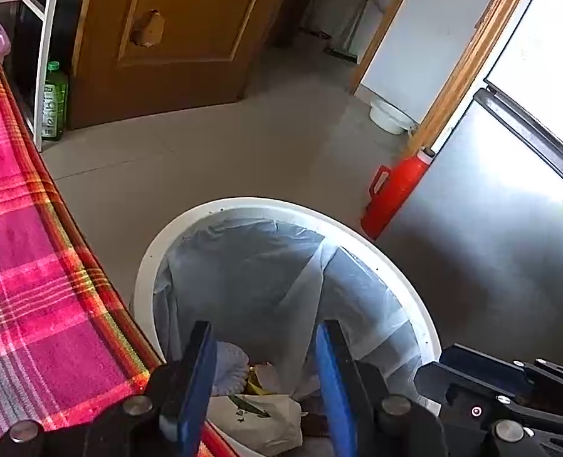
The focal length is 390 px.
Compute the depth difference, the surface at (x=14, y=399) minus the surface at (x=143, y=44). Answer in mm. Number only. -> -920
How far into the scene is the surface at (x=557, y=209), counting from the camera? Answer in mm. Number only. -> 497
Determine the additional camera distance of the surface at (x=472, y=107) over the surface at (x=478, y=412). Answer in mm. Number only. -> 412
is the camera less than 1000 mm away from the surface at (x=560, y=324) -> yes
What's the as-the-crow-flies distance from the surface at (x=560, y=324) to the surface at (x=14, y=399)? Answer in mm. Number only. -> 716
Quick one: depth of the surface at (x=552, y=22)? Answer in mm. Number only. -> 427
